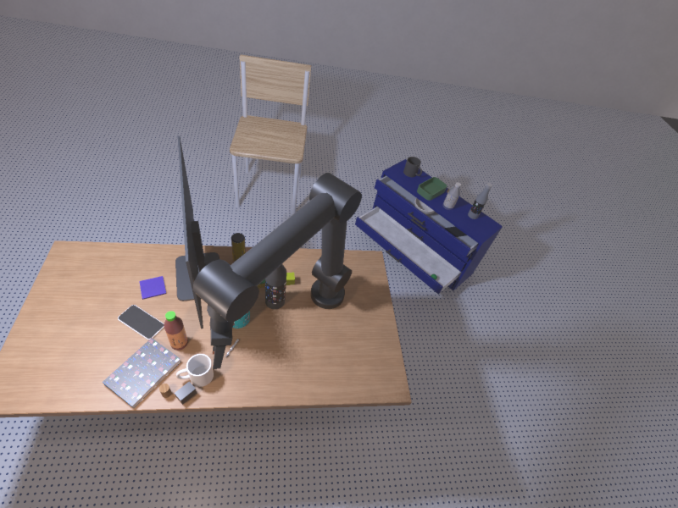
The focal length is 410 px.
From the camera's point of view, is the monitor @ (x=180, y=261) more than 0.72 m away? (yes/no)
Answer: Yes
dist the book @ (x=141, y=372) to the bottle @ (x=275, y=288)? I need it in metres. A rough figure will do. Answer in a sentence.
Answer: It comes to 0.5 m.
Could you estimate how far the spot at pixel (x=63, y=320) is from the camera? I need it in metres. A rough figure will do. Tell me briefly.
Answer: Around 1.4 m.
